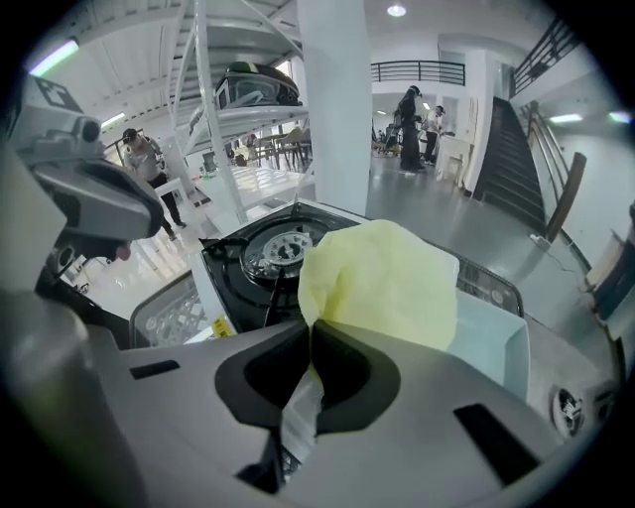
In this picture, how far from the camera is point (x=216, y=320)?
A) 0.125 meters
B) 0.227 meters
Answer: A
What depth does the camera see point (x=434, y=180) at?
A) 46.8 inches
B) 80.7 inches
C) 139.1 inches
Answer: B
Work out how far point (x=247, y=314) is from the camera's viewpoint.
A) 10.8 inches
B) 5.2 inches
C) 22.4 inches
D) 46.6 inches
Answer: B
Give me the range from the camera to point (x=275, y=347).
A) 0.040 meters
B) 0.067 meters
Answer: B
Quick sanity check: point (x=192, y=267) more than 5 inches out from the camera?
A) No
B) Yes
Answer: B
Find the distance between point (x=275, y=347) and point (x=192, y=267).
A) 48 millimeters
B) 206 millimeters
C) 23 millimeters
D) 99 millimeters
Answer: B
